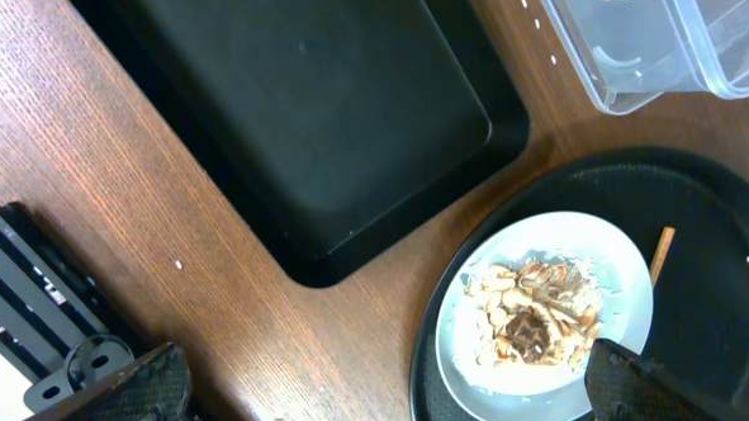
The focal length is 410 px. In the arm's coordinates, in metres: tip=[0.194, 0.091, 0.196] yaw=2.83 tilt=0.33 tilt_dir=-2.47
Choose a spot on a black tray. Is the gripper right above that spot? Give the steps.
Black tray: pixel (650, 189)
Where the gripper would land: (337, 211)
Offset right in the picture ≈ 0.258 m
Offset up in the picture ≈ 0.014 m
Picture right, in the arm's axes = (cos(yaw), sin(yaw)) = (cos(2.83), sin(2.83)) = (-0.952, 0.307)
Picture up, in the arm's axes = (-sin(yaw), cos(yaw)) = (-0.307, -0.952)
Move = offset right × picture right + offset up × picture up = 0.258 × (-0.952, 0.307) + 0.014 × (-0.307, -0.952) = (-0.250, 0.066) m
Goal = tip + move = (0.194, 0.091) + (-0.250, 0.066) = (-0.056, 0.157) m
Length of the move = √((-0.250)² + 0.066²) = 0.259 m
Lined up (within 0.02 m)? 0.259 ≥ 0.02, so no
